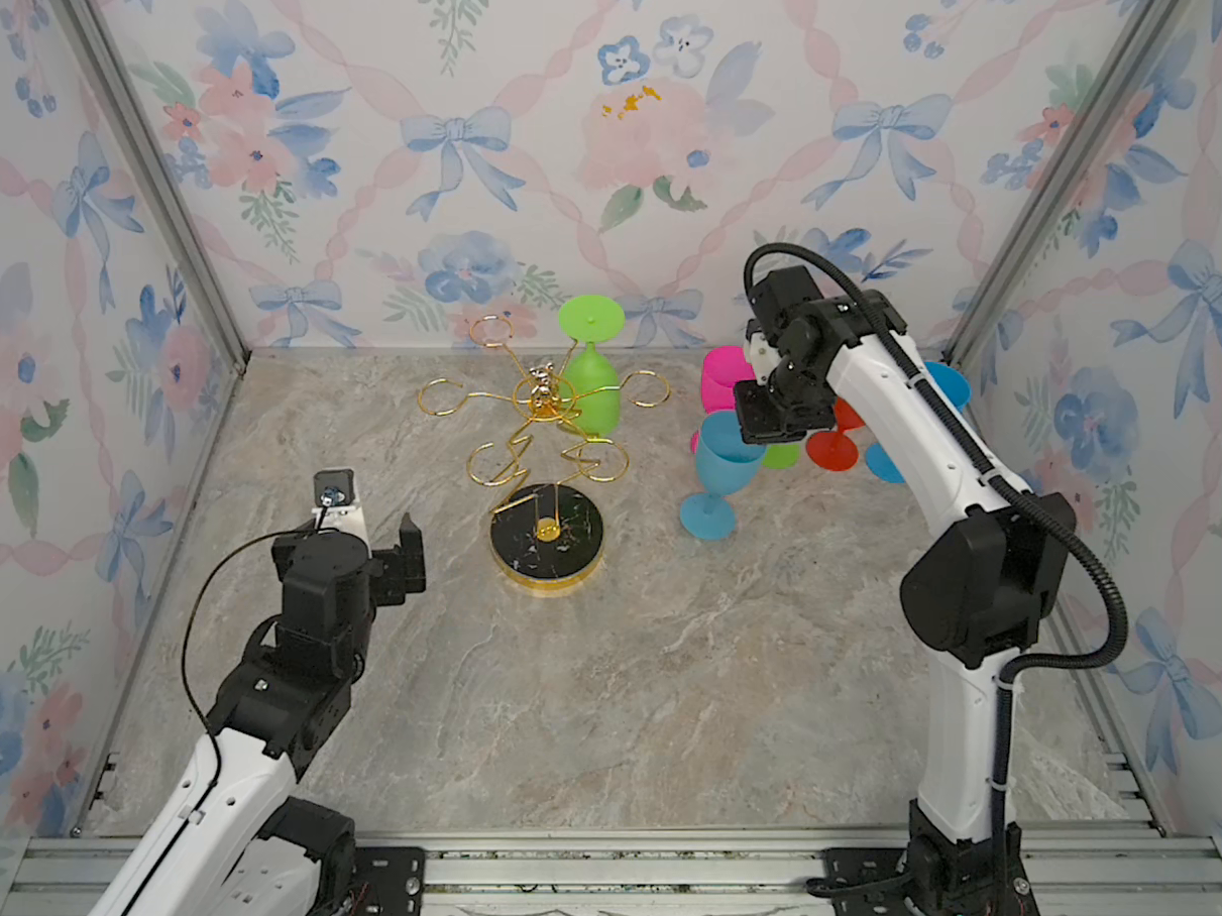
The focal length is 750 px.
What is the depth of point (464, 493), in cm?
106.5
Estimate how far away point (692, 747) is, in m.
0.850
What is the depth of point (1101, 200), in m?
0.956
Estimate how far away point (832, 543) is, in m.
1.016
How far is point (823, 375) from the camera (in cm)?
67.2
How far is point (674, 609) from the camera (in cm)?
95.5
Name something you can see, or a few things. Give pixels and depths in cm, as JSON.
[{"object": "gold wire glass rack", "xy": [547, 536], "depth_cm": 99.9}]
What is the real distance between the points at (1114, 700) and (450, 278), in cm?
105.0
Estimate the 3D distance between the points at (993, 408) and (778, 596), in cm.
53.6
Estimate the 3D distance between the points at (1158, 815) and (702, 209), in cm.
91.5
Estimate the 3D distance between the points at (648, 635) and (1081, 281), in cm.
73.1
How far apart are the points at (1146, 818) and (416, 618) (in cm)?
85.4
